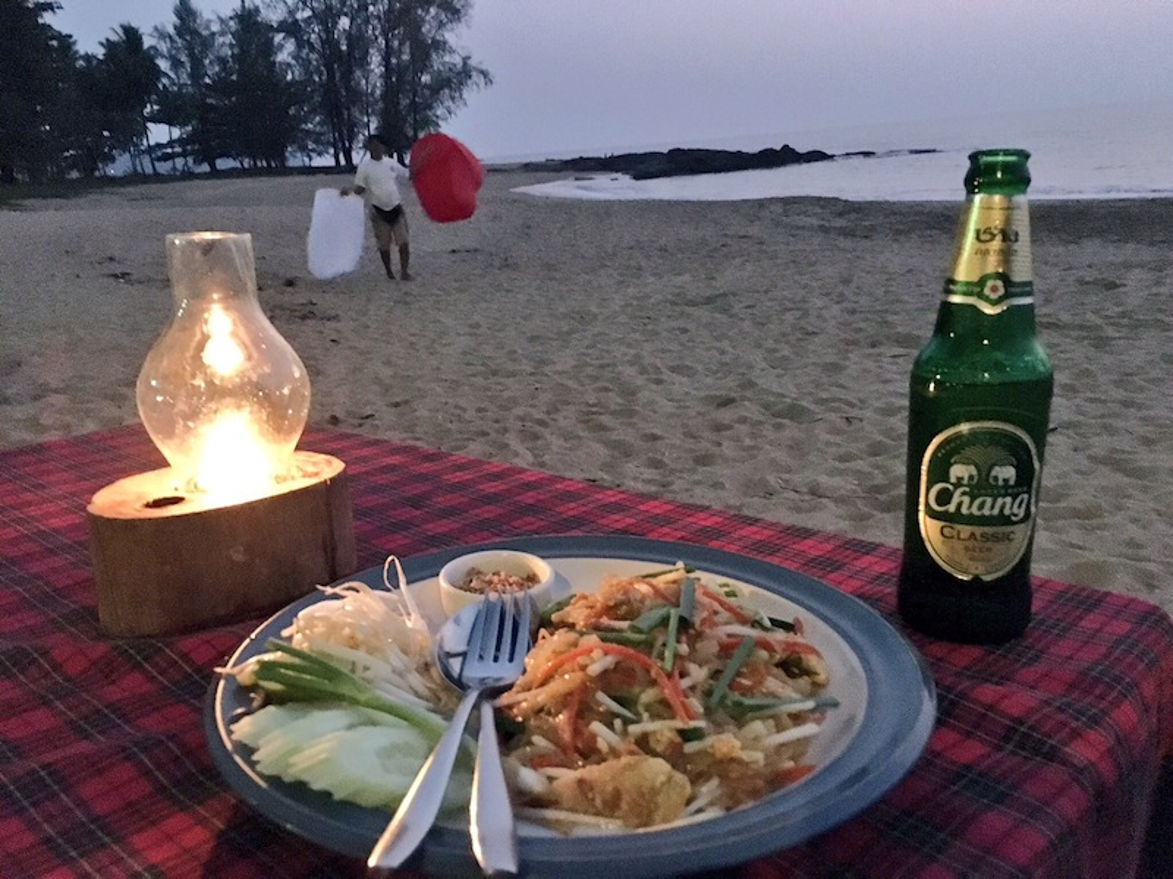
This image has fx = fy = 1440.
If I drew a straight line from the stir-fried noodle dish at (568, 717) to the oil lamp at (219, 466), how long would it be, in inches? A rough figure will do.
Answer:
11
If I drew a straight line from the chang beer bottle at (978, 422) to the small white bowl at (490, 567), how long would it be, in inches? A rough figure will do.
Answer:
9
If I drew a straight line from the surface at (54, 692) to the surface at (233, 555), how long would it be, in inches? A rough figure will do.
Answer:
4
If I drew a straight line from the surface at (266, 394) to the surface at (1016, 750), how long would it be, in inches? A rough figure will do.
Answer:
16
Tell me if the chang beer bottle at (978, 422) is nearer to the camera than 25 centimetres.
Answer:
No.
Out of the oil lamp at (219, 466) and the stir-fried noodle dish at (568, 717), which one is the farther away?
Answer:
oil lamp
